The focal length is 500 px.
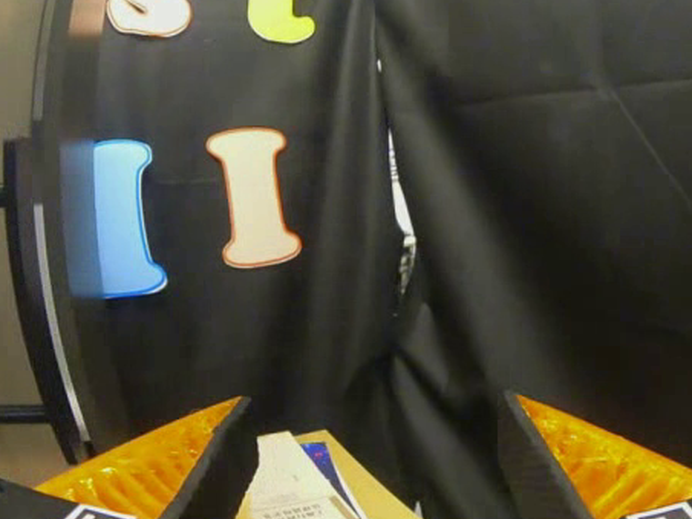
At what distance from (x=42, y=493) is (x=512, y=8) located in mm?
861

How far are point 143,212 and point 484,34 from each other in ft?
2.309

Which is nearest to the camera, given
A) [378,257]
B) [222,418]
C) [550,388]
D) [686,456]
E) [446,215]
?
[222,418]

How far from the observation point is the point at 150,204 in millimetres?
834

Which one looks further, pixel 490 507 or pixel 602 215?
pixel 490 507

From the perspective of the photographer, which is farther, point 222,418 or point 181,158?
point 181,158

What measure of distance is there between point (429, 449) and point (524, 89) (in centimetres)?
87.6

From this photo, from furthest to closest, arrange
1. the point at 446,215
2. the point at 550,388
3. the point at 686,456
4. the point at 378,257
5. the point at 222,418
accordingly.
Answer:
the point at 378,257, the point at 446,215, the point at 550,388, the point at 686,456, the point at 222,418

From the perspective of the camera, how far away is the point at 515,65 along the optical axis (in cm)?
69.3

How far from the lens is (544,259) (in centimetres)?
73.2

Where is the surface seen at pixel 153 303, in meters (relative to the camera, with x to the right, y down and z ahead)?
(-0.351, 0.100, 0.847)

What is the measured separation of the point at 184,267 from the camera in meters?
0.877

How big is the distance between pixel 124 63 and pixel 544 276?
2.832 ft

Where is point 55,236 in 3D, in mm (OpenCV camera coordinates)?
(-221, -12, 325)

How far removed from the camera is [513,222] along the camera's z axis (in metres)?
0.777

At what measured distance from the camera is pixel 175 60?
83.9 centimetres

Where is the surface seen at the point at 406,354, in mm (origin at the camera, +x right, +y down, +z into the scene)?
(135, 248, 1093)

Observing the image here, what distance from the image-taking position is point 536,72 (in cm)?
66.2

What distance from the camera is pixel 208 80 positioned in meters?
0.881

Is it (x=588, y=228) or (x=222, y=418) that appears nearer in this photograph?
(x=222, y=418)

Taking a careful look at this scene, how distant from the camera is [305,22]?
3.223 ft

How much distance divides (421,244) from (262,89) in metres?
0.494

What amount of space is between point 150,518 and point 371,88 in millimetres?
1081
